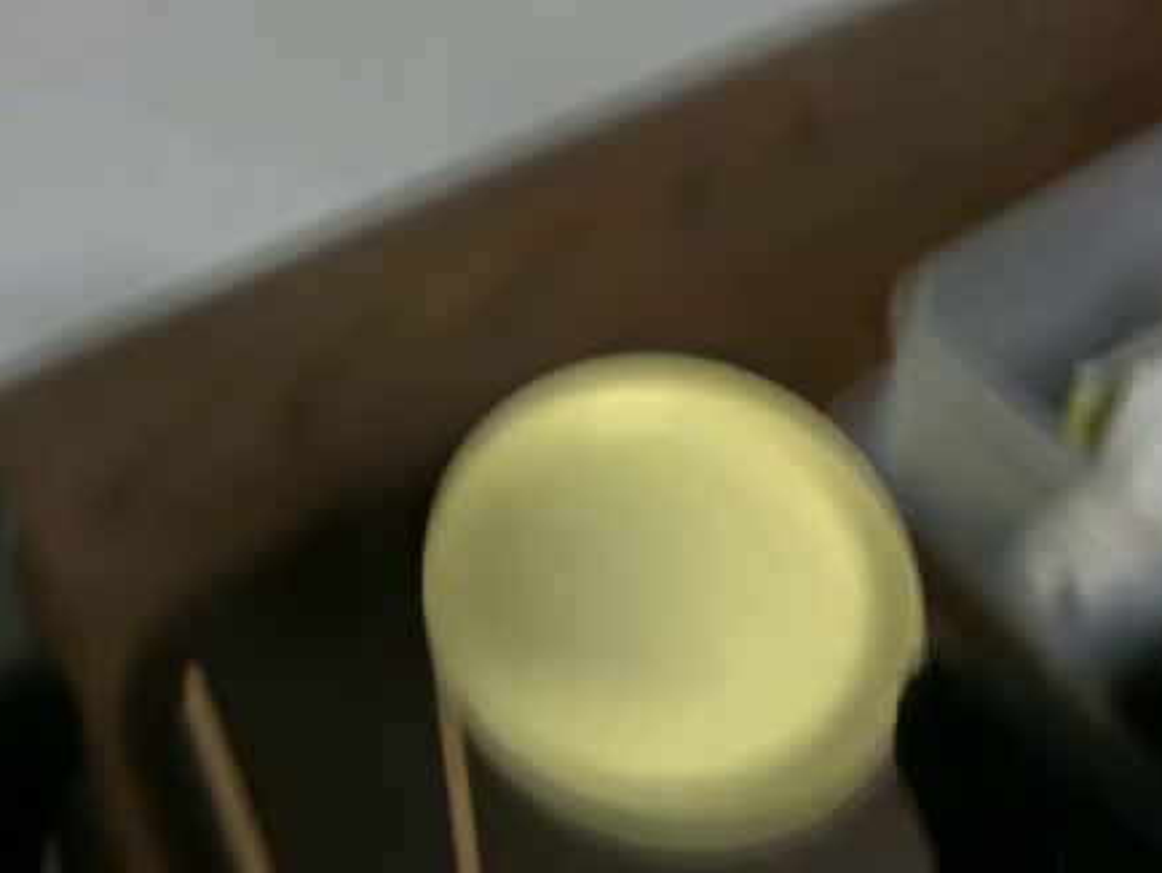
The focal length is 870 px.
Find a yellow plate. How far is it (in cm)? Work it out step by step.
Position in the image: (673, 590)
Endpoints: (427, 603), (919, 603)
Apparent span = 919 - 427 = 492 px
Actual span ≈ 18.4 cm
Depth = focal length × actual span / apparent span = 870 × 18.4 / 492 = 32.5 cm
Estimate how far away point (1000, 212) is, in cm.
45.9
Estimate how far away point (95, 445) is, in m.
0.404
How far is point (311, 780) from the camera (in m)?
0.311
